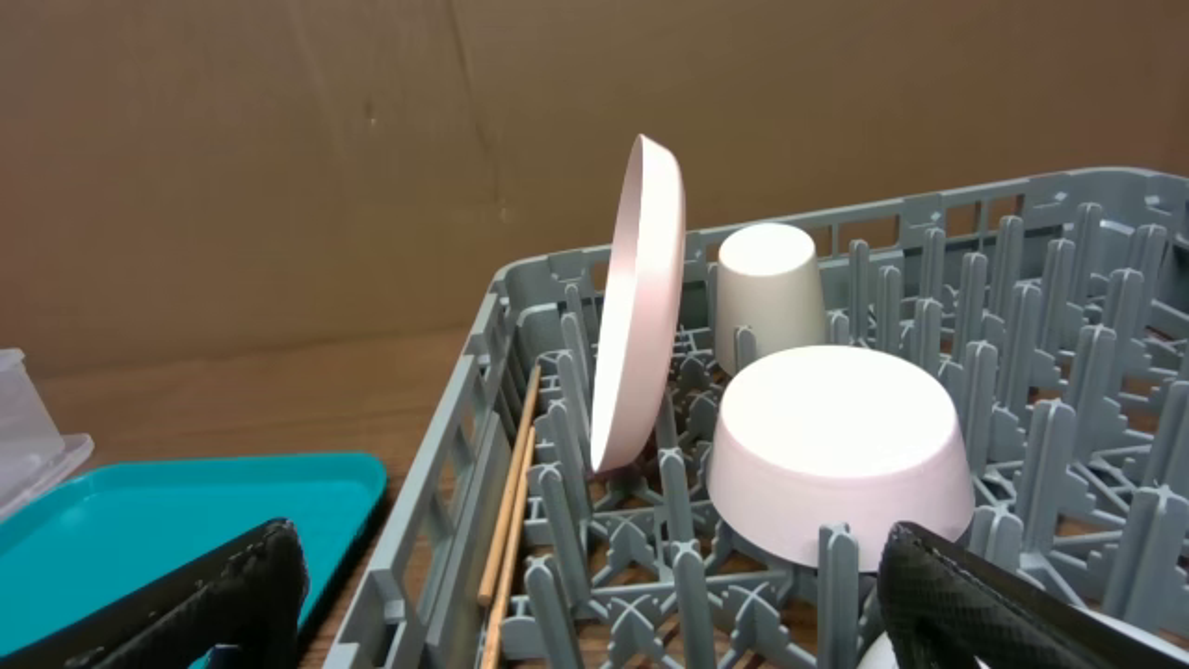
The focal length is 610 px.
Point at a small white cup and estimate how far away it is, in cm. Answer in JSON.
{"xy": [770, 279], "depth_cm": 35.0}
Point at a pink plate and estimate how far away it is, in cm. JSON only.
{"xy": [641, 300], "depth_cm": 25.3}
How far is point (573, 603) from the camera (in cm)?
28.8
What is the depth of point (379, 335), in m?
0.673
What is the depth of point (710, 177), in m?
0.566
